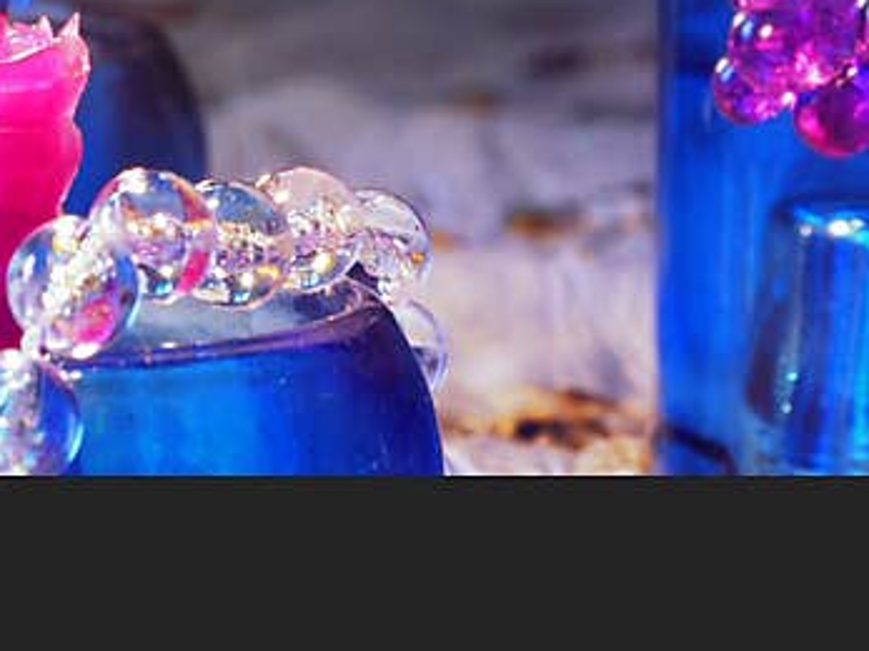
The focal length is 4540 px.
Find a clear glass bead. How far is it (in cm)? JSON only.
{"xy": [73, 286], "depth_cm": 46.4}
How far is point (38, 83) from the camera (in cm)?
49.1
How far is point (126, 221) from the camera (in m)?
0.471
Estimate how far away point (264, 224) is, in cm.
49.2
